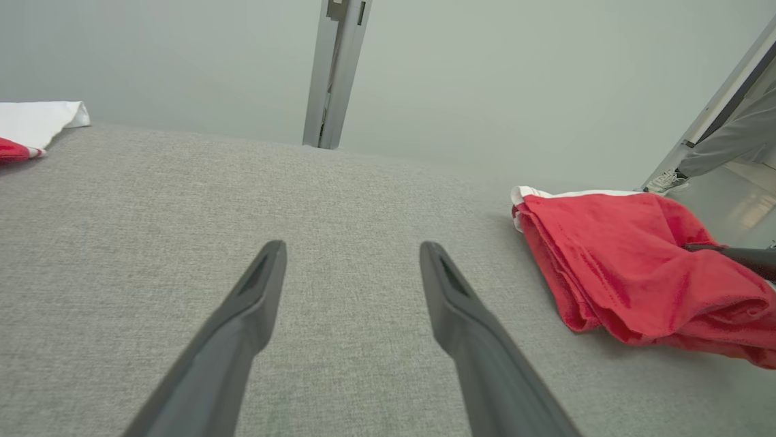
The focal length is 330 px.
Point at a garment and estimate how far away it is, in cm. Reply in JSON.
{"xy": [623, 259], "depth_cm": 23.1}
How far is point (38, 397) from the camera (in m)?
0.13
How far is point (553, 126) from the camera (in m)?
0.76
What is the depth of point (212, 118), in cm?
60.4
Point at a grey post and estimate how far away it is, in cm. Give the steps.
Pixel: (336, 69)
Endpoints: (312, 69), (354, 75)
Size in pixels = sqrt((354 - 312)^2 + (75 - 69)^2) = 42 px
Actual size ≈ 7.7 cm
Depth = focal length * actual size / size in pixels = 330 * 7.7 / 42 = 60.5 cm
